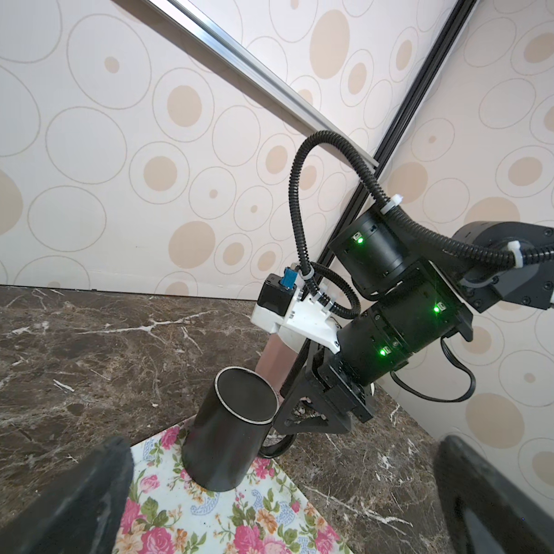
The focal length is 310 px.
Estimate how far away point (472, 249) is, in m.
0.239
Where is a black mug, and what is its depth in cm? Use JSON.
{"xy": [238, 408], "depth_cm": 31.7}
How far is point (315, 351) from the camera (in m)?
0.304
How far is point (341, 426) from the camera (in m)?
0.286
